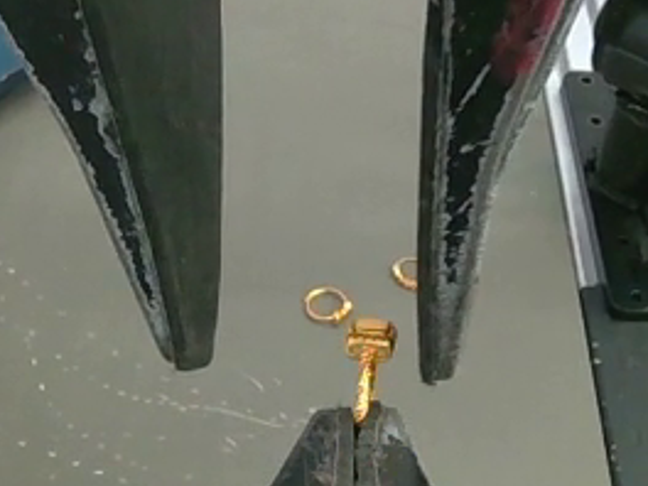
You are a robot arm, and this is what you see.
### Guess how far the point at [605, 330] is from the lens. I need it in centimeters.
49.5 centimeters

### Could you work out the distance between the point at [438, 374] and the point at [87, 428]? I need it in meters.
0.340 meters

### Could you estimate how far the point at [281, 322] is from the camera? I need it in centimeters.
48.9 centimeters

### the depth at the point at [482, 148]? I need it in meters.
0.109 meters

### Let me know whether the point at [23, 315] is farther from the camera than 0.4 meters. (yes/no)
yes

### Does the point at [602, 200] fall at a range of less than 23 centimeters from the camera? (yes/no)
no

